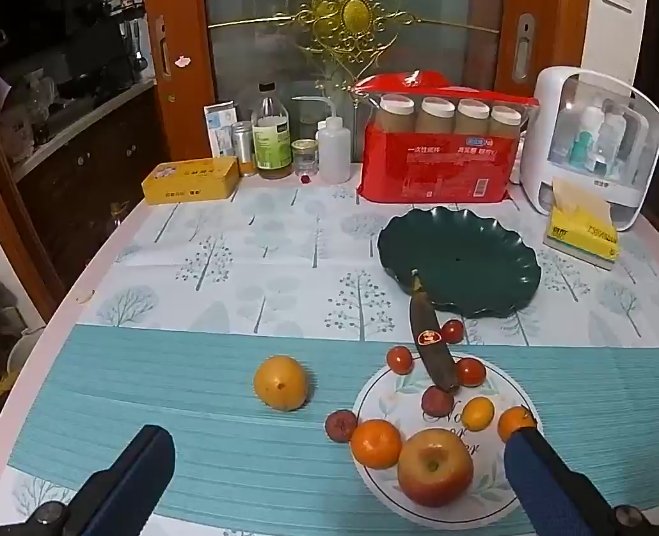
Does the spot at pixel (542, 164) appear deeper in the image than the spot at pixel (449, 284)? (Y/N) Y
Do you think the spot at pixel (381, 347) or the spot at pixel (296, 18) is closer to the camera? spot at pixel (381, 347)
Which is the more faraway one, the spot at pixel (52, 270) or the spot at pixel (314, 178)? spot at pixel (52, 270)
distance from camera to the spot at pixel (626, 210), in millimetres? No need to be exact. 623
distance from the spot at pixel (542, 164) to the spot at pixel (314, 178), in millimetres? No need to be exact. 439
